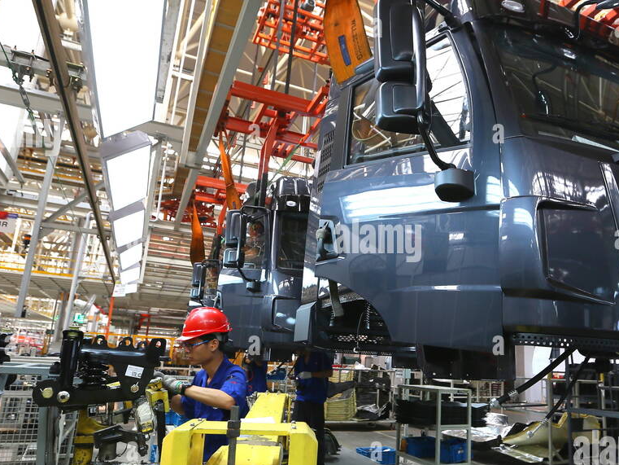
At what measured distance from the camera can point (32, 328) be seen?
66.5 ft

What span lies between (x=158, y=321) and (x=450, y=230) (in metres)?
24.6

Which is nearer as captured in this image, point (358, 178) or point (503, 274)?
point (503, 274)

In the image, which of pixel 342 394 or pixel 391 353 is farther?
pixel 342 394

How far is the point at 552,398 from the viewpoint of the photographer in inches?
277

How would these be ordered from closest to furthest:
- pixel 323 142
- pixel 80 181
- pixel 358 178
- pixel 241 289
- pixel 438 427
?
pixel 358 178
pixel 323 142
pixel 438 427
pixel 241 289
pixel 80 181

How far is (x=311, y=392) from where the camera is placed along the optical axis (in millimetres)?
5601

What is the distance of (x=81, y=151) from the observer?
5305 millimetres

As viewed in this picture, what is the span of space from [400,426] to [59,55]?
17.2 ft

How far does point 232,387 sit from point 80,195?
5.67 metres

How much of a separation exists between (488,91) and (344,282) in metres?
1.42

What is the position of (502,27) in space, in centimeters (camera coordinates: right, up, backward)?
(115, 120, -275)

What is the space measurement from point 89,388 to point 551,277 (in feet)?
7.40

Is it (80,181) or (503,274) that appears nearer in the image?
(503,274)

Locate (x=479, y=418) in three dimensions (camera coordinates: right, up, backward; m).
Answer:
(2.36, -2.60, -6.00)

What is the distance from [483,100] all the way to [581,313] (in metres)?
1.26

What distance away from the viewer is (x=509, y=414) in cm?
1057

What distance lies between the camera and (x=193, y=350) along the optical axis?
330 cm

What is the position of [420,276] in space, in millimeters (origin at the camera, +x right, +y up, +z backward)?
(626, -249, -2525)

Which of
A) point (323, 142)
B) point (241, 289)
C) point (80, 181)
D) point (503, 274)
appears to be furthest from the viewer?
point (80, 181)

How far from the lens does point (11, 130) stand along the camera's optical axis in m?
7.74

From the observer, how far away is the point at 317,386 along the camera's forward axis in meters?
5.62

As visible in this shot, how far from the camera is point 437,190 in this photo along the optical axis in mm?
2340
